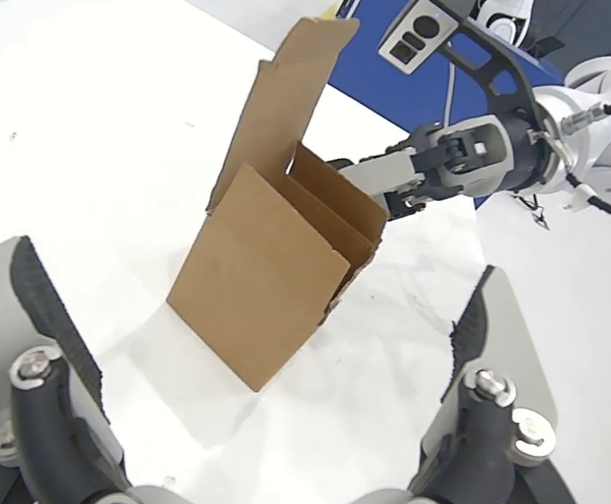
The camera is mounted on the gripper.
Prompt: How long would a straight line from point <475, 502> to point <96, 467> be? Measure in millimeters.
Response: 61 millimeters

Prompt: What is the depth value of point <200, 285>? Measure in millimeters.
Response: 241 millimeters

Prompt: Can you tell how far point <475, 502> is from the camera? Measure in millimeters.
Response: 66 millimeters

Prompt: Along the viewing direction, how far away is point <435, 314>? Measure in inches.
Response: 15.5 inches

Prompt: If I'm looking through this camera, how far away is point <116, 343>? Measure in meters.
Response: 0.226 meters

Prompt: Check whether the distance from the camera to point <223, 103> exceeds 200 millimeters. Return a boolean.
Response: true

